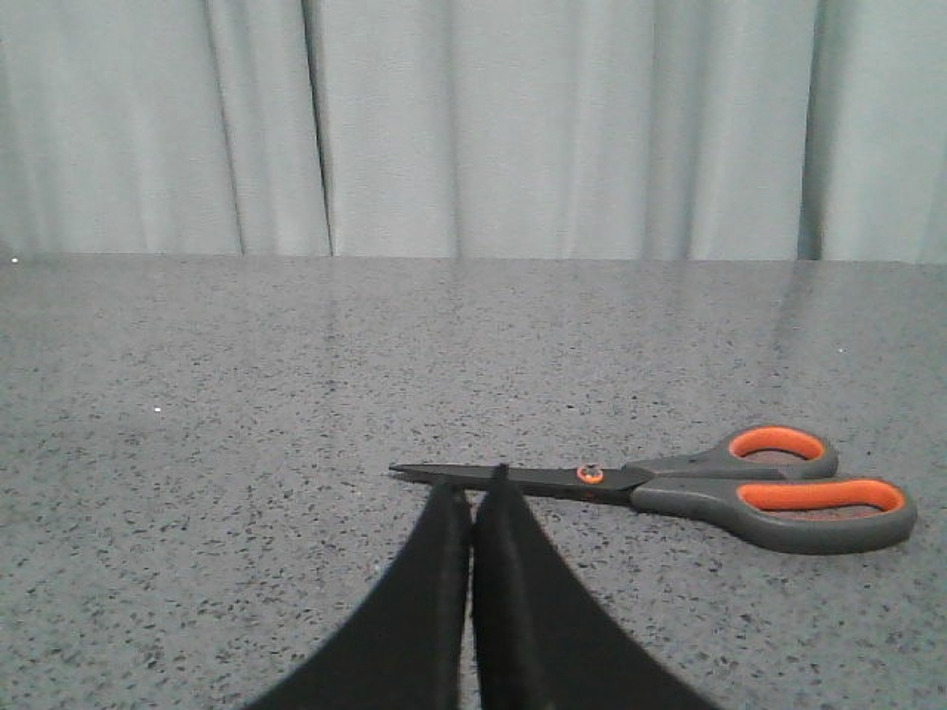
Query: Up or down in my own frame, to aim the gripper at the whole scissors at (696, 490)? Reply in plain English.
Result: In the gripper frame, pointing straight at the whole scissors at (696, 490) requires the gripper to move down.
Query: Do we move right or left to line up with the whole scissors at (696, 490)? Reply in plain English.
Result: The whole scissors at (696, 490) is positioned to the gripper's right.
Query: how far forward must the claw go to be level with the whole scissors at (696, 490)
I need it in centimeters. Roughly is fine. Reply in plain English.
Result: For the fingertips to be even with the whole scissors at (696, 490), the arm must advance 14 centimeters.
